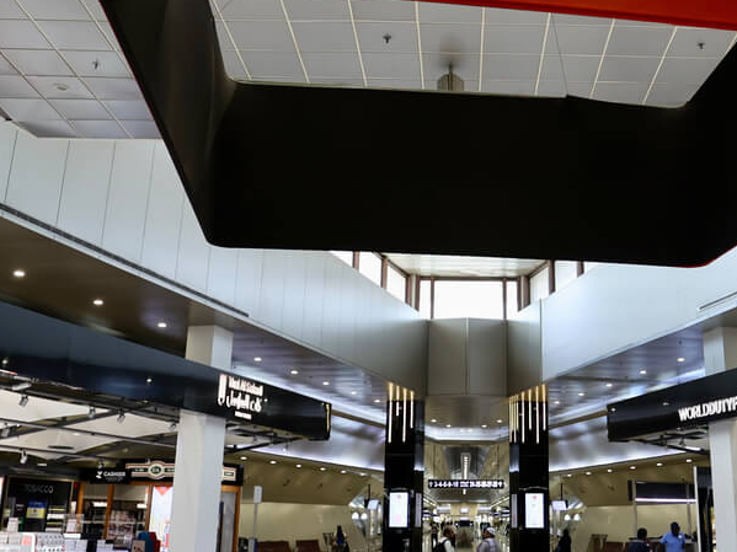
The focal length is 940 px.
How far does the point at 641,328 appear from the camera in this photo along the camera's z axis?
20.9 meters

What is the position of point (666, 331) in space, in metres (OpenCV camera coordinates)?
(6.41, 1.16, 19.57)

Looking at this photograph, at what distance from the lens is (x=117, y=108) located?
9.56 meters

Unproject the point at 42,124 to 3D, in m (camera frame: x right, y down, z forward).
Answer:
(-3.27, -1.60, 10.10)

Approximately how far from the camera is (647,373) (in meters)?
24.4

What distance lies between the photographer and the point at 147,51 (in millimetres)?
3591

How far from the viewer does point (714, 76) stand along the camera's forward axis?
194 inches

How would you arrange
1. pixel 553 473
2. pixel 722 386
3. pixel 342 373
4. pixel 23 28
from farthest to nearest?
pixel 553 473 → pixel 342 373 → pixel 722 386 → pixel 23 28

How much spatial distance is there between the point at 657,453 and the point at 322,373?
40.4 feet

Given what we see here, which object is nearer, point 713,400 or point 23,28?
point 23,28

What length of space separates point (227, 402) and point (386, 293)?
10.6 metres

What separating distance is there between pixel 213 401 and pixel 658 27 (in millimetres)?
12877

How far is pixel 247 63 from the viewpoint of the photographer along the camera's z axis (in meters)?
8.17

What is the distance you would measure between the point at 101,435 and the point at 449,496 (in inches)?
1282

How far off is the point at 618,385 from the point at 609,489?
1548 cm

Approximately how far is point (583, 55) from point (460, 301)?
26.7 meters

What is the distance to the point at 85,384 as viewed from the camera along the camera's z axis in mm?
14854

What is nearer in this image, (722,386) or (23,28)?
(23,28)

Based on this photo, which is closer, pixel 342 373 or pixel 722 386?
pixel 722 386

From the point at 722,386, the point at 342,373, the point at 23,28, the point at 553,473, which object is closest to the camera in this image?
the point at 23,28

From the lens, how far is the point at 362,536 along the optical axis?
4668 cm

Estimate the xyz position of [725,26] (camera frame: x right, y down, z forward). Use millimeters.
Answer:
(1188, -828, 2921)

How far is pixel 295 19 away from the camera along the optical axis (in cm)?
736
